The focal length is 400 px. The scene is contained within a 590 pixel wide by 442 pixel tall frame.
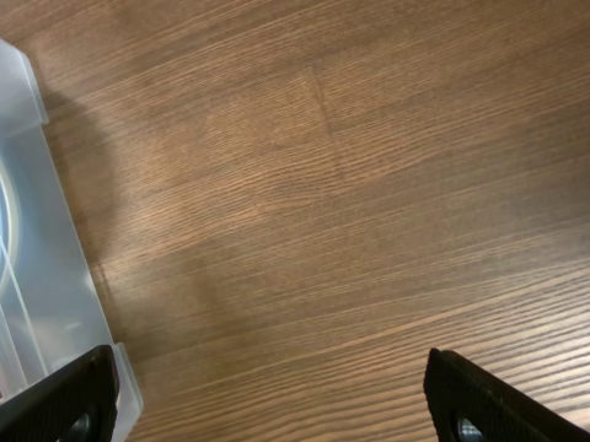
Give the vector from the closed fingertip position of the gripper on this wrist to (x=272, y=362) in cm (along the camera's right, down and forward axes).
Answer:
(-1.6, 8.5, 24.1)

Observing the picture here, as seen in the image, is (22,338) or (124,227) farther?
(124,227)

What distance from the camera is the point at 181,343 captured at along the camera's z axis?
1.118ft

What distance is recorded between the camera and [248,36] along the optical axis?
320 mm

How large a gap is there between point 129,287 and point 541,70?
1.227 feet

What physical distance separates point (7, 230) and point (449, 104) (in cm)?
33.0

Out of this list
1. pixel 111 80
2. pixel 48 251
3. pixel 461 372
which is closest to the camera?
pixel 461 372

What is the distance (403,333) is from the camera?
0.325 meters

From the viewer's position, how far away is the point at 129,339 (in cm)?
34.4

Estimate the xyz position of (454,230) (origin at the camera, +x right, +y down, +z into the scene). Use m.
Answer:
(0.125, 0.007, 0.317)

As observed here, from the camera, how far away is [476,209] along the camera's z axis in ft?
1.032

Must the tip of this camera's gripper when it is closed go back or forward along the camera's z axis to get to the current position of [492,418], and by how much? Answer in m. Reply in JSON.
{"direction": "back", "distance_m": 0.025}

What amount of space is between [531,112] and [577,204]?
78mm

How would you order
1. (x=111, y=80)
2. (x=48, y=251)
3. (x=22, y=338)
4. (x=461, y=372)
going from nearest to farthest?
(x=461, y=372), (x=22, y=338), (x=48, y=251), (x=111, y=80)

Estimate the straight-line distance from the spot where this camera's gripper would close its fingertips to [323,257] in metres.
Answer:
0.233

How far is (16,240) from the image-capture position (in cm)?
26.4

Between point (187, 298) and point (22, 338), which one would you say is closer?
point (22, 338)

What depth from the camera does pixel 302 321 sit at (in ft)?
1.086

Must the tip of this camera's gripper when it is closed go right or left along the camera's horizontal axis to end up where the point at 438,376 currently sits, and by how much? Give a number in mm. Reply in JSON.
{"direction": "right", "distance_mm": 36}

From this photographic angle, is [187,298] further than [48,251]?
Yes

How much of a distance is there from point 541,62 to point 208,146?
0.265 m

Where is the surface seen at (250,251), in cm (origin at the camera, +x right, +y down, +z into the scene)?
(-3.8, 2.5, 33.1)

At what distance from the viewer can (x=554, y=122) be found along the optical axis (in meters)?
0.306

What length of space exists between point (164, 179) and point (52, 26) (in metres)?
0.165

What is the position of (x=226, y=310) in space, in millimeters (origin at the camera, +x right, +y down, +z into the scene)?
(-58, 75, 336)

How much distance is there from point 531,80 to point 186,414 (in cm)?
39.2

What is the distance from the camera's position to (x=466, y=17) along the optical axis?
30.7 centimetres
